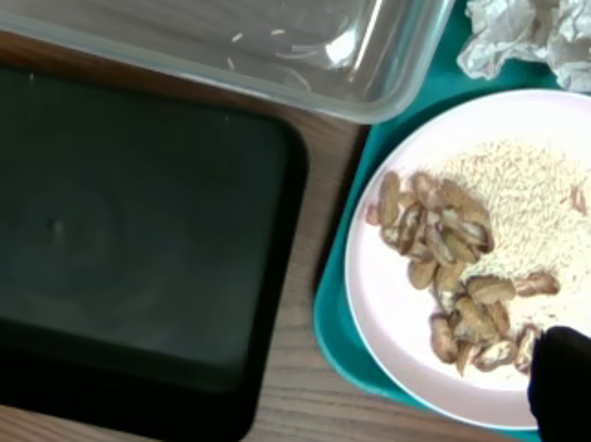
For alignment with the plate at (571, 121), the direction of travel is right.
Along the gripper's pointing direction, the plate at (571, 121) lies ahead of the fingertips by 8 inches.
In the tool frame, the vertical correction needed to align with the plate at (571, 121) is 2 inches down.
